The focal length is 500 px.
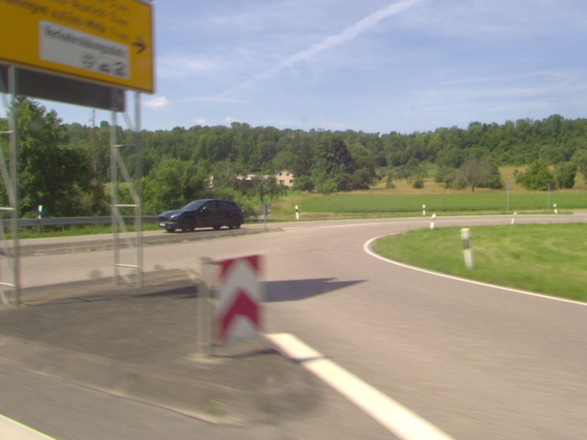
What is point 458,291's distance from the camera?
907 centimetres

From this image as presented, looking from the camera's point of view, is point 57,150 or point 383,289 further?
point 57,150

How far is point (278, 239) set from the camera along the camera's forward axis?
70.7 feet

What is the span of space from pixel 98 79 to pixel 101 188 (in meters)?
32.7

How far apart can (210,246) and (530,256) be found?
11196 millimetres

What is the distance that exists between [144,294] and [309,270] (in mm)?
4812

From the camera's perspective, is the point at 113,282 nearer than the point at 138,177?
Yes

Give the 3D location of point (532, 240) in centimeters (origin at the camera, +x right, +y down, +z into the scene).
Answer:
(1109, 93, 2231)

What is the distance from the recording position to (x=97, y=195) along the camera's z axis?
38.4 m

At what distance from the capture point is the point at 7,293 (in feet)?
26.7

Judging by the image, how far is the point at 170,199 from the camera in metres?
47.7

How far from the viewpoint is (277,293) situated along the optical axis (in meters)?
8.88

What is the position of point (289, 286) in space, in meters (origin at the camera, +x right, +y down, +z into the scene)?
(-0.06, 1.22, 9.74)

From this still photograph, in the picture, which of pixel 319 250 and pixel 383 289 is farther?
pixel 319 250

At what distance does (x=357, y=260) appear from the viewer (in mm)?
14279

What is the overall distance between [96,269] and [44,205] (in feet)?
63.3

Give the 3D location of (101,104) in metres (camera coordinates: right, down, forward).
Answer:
(-3.07, -1.80, 8.42)

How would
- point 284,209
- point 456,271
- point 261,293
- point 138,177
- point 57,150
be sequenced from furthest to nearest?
point 284,209
point 138,177
point 57,150
point 456,271
point 261,293

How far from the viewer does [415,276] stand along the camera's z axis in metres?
11.2

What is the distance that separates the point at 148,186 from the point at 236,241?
103 ft

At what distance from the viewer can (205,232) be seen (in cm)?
2304

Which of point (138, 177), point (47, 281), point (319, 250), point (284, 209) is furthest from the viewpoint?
point (284, 209)

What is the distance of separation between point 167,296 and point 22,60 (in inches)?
143
